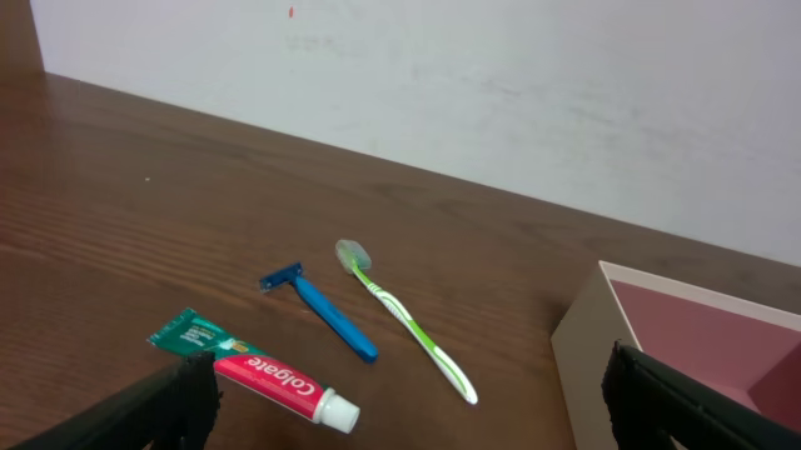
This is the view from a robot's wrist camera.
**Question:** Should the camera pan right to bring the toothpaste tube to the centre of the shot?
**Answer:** no

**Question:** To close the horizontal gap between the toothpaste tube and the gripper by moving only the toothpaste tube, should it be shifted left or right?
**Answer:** right

